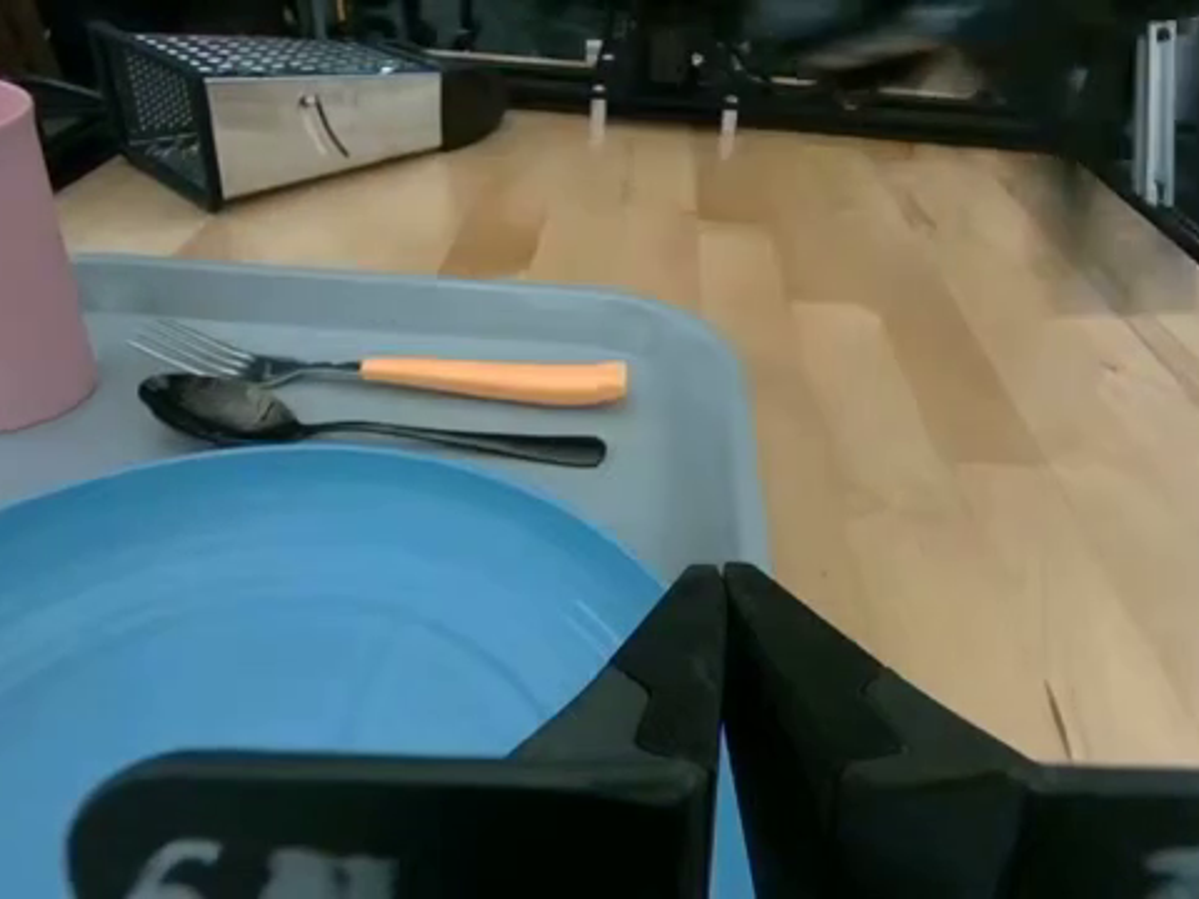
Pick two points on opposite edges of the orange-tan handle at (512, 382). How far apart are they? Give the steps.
Physical size ~ 11.1 cm
Endpoints: (363, 378), (625, 385)
Apparent size = sqrt((625 - 363)**2 + (385 - 378)**2) = 262 px
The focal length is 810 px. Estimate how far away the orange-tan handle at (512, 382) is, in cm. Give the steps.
Depth = focal length * physical size / apparent size = 810 * 11.1 / 262 = 34.3 cm
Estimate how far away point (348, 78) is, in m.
0.492
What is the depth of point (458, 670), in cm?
22.9
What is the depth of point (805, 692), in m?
0.069
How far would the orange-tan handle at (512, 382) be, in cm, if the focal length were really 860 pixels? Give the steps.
Depth = focal length * physical size / apparent size = 860 * 11.1 / 262 = 36.4 cm
